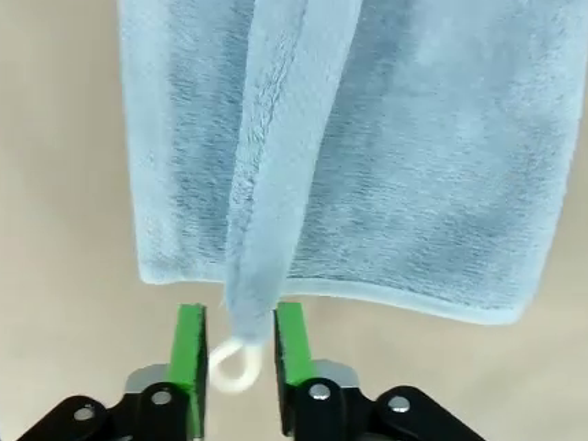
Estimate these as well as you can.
Operator: Distance between the spot at (x=585, y=133) and the spot at (x=19, y=137) please
(Unit: centimetres) Round it. Spell it out.
Robot: Twenty-four centimetres
Operator: Compared with the spot at (x=585, y=133), is the spot at (x=17, y=414) farther from the camera? Reply YES or NO.
Robot: YES
Operator: Is the spot at (x=92, y=210) less than 30 centimetres out from the lens? Reply YES or NO.
Robot: YES
Operator: how far is the spot at (x=230, y=117) from the spot at (x=17, y=414) in real life
(Unit: centimetres) Round it. Spell it out.
Robot: Twenty-three centimetres
Operator: What's the range from the camera to the spot at (x=19, y=137)? (Unit: centimetres) Round it. Spell it out.
Robot: Nineteen centimetres
